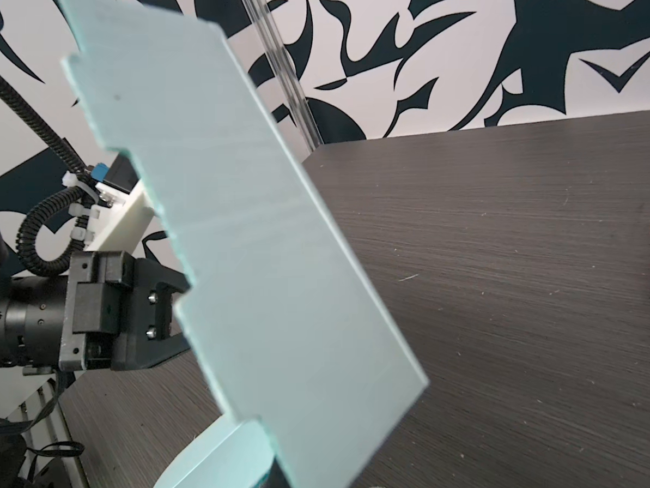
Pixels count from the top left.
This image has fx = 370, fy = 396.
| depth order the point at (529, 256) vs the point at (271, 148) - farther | point at (529, 256) |
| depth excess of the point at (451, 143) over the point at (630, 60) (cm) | 13.1 |
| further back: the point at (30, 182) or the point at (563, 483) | point at (30, 182) |
